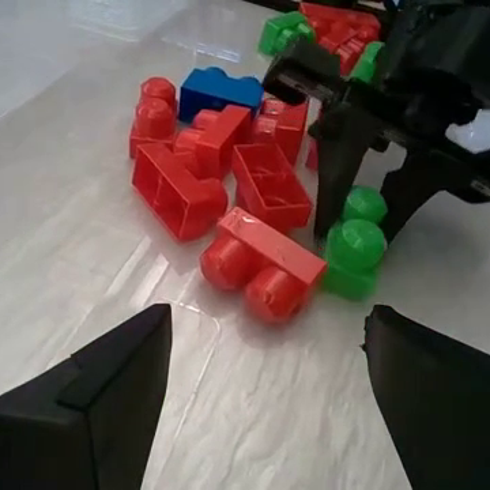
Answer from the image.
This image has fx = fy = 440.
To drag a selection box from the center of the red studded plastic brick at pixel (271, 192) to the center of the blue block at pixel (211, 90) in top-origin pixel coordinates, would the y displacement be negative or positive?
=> negative
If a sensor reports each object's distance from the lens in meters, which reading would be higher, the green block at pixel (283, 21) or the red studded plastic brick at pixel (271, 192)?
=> the green block
